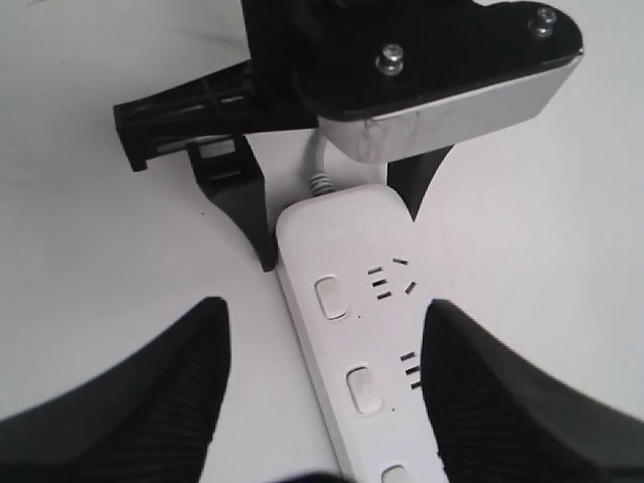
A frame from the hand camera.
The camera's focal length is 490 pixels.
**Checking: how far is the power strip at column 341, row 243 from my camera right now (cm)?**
23.8 cm

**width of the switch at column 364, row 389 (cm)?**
1.1 cm

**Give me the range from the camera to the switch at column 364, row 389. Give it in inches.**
8.6 in

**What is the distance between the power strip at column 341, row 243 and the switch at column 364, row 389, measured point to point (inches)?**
2.6 in

